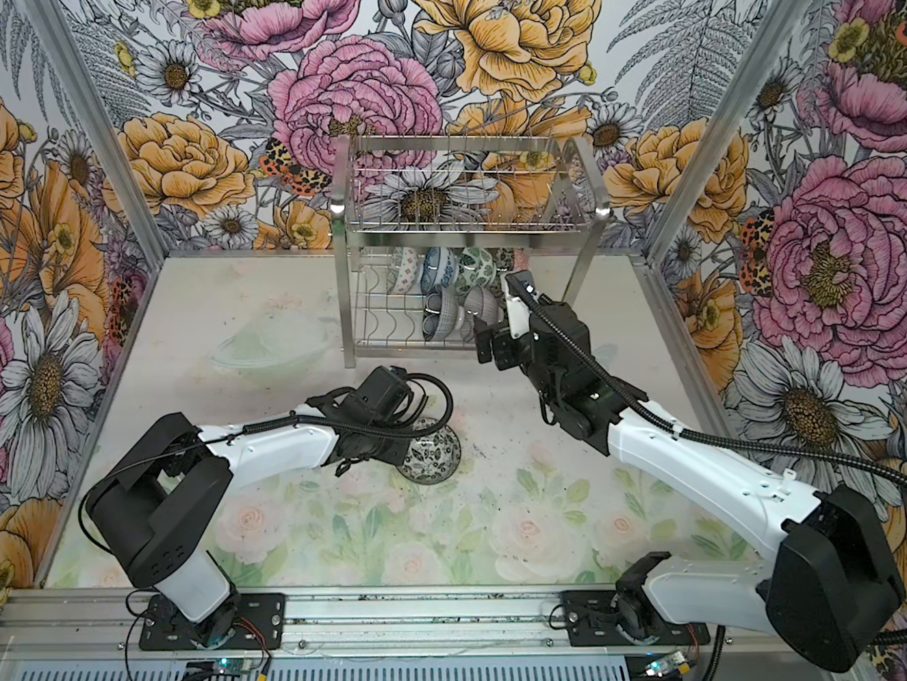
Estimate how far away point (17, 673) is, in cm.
71.4
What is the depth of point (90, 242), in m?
0.983
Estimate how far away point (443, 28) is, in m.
0.888
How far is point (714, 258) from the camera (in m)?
1.067
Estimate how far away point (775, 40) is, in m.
0.870
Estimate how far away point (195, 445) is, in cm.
49.7
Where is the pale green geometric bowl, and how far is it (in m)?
(404, 257), 1.040 m
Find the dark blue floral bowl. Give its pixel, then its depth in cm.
(431, 301), 106.1 cm
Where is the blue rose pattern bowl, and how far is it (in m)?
(429, 259), 1.144 m
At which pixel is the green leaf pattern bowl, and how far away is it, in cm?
(479, 268), 104.3 cm
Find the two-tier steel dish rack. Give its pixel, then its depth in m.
(431, 226), 1.221 m
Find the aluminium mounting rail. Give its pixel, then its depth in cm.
(22, 624), 76.0 cm
